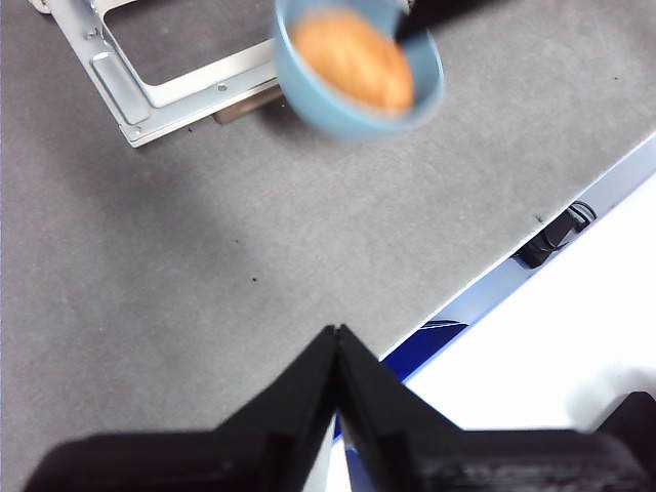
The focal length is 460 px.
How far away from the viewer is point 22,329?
1.117 feet

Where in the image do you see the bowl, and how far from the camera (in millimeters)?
(360,98), 317 millimeters

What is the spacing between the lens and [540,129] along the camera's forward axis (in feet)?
1.537

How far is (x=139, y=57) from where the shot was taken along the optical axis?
423 mm

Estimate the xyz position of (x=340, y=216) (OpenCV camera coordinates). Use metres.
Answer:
(0.004, -0.026, 0.407)

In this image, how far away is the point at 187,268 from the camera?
373 mm

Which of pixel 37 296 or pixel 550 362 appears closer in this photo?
pixel 37 296

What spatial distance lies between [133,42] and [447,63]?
302 millimetres

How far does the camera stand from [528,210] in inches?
17.24

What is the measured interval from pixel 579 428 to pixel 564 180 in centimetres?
22.7

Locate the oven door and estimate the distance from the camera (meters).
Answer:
[154,77], 0.420 meters

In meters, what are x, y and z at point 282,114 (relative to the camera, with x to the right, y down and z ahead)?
(-0.049, -0.122, 0.428)

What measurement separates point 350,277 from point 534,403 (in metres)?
0.177

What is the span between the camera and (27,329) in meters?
0.341

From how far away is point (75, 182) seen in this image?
380mm

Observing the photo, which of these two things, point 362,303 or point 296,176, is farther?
point 296,176

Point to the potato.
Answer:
[354, 58]

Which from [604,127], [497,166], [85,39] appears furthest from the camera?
[604,127]

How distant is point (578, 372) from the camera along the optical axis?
0.384m

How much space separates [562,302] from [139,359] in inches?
13.69

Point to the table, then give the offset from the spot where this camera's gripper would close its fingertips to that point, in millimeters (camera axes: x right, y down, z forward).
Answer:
(204, 256), offset (-107, -21, 255)
